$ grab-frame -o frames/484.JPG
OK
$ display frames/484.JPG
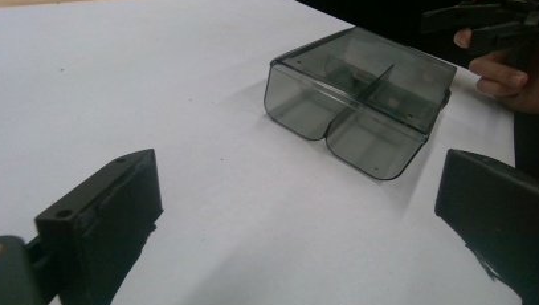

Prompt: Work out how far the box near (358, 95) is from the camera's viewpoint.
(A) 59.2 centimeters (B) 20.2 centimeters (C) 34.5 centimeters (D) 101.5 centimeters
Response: B

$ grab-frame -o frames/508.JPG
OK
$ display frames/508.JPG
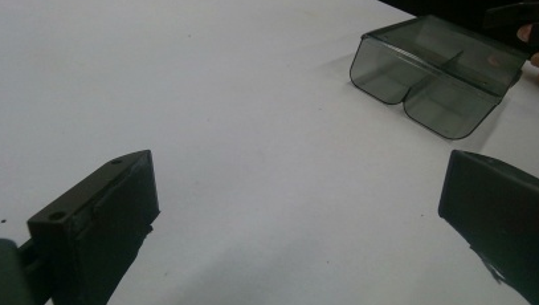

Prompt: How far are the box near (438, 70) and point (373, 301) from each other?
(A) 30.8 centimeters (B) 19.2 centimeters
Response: B

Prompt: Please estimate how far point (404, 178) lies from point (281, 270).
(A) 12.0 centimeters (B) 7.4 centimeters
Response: A

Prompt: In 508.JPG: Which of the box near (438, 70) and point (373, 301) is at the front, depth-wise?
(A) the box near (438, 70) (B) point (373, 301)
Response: B

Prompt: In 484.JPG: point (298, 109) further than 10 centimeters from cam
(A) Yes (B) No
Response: A

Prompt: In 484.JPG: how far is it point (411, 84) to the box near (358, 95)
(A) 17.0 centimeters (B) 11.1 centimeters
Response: A

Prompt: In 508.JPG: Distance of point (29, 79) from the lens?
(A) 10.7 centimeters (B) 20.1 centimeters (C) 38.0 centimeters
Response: B

